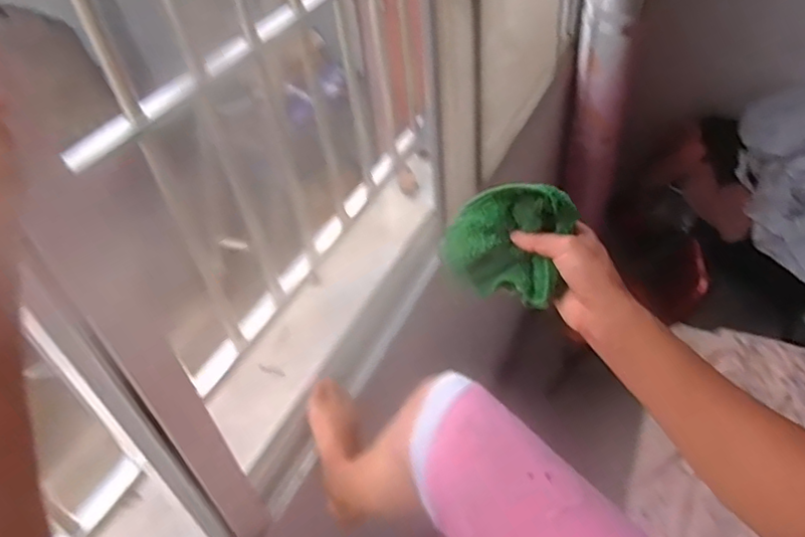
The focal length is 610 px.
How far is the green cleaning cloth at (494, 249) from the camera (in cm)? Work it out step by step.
Opposite edges: (444, 233), (575, 232)
True span ≈ 11.5 cm
Apparent span = √((575 - 444)² + (233 - 232)²) = 131 px
Distance = focal length × true span / apparent span = 610 × 11.5 / 131 = 53.5 cm
